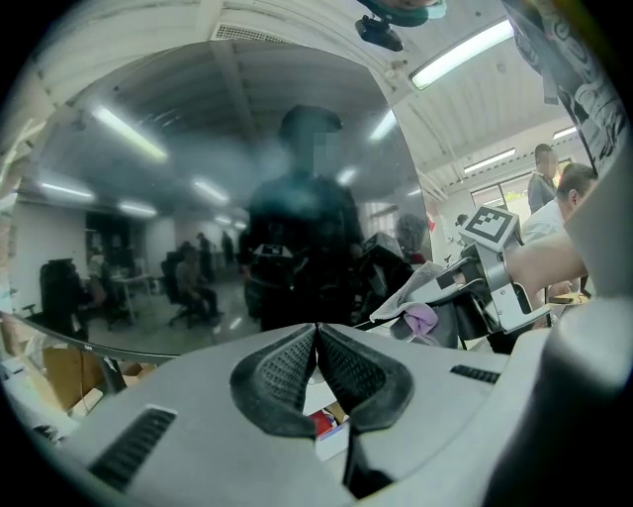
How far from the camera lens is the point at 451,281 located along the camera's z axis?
0.161m

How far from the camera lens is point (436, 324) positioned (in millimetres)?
168

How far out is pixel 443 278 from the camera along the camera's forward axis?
170mm

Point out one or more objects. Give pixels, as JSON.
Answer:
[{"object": "screen", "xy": [248, 219]}, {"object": "cloth", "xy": [420, 320]}]
